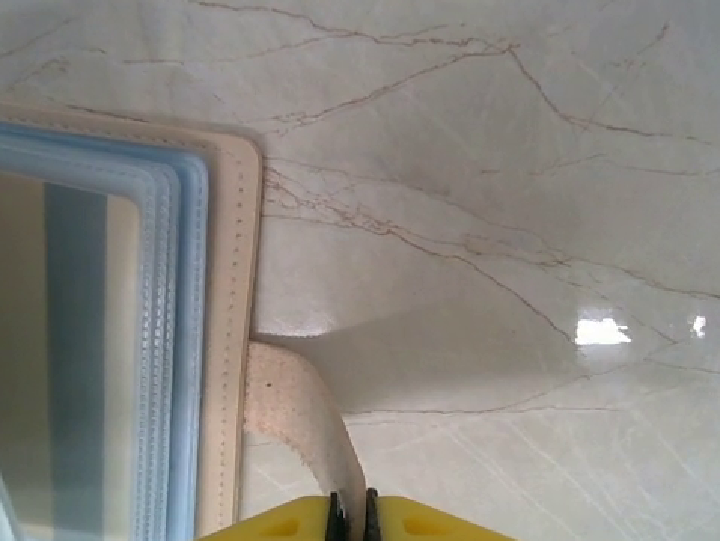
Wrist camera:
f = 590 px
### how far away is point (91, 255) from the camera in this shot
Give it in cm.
11.4 centimeters or so.

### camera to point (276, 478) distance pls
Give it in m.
I'd estimate 0.134 meters.

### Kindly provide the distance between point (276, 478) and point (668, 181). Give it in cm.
~10.1 centimeters

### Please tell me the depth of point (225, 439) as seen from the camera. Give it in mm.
About 129 millimeters from the camera.

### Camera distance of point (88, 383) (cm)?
12.3 centimeters, roughly.

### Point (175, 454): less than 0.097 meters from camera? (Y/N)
N

